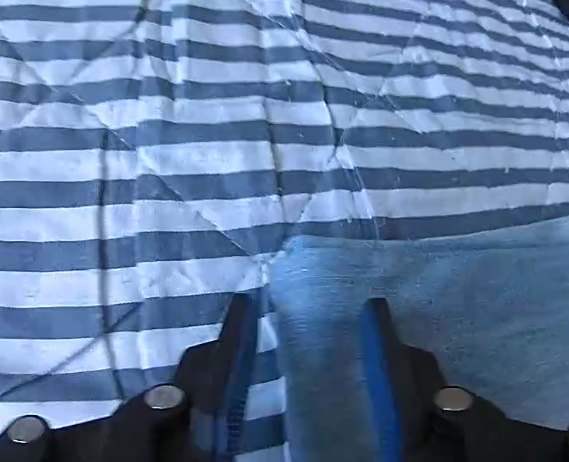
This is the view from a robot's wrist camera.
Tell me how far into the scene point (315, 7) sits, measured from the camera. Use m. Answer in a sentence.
The estimated depth of point (315, 7) from the camera is 0.233m.
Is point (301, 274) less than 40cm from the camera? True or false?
True
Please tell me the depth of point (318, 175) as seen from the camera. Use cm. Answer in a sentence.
The range from the camera to point (318, 175) is 19.5cm.
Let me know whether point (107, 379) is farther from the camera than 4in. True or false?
True
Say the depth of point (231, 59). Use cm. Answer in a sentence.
Measured from the camera, point (231, 59) is 20.3cm away.
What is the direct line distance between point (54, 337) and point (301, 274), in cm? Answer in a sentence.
The Euclidean distance from point (54, 337) to point (301, 274) measures 9.1cm.
